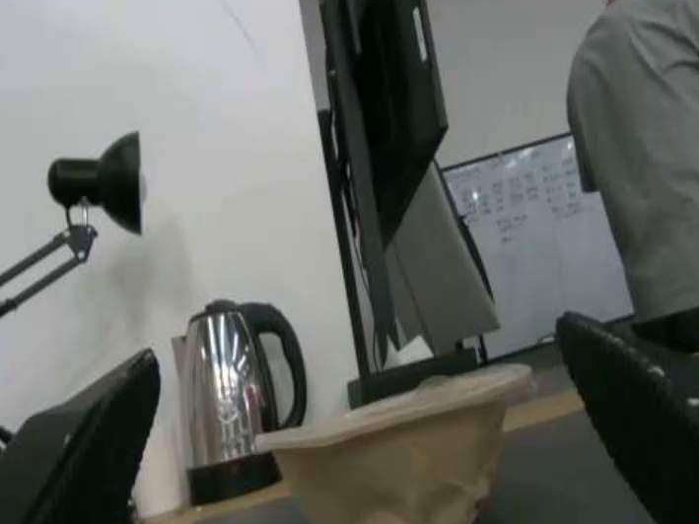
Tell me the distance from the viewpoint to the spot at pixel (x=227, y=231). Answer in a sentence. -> The camera sees the spot at pixel (x=227, y=231) at a depth of 896 millimeters.
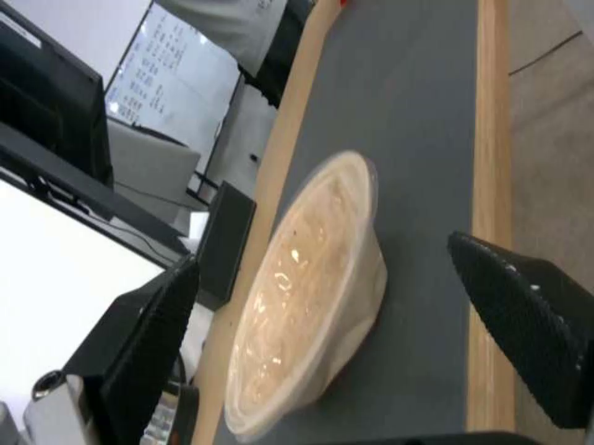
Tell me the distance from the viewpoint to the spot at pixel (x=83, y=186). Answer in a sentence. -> The camera sees the spot at pixel (x=83, y=186) at a depth of 753 millimeters.
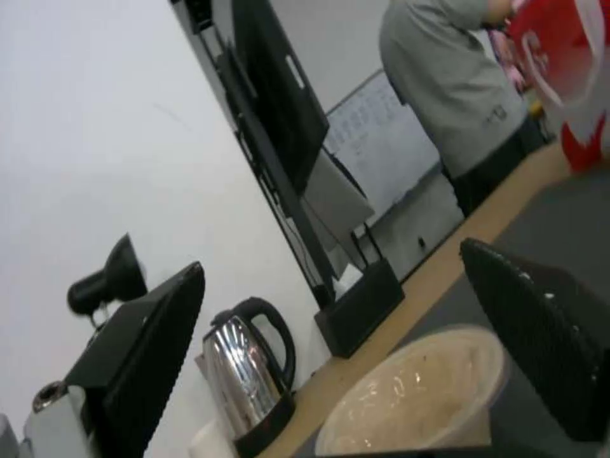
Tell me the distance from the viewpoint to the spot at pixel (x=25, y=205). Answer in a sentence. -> The camera sees the spot at pixel (x=25, y=205) at a depth of 770 millimeters.
